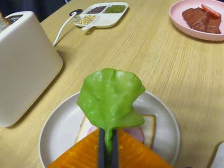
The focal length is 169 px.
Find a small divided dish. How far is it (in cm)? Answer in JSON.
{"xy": [102, 15], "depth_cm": 50.6}
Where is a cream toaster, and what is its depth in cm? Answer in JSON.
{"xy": [6, 68], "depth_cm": 24.1}
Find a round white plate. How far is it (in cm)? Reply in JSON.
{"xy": [57, 127], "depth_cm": 23.3}
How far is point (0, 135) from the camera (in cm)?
26.2
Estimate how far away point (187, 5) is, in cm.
43.7
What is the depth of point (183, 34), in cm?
36.8
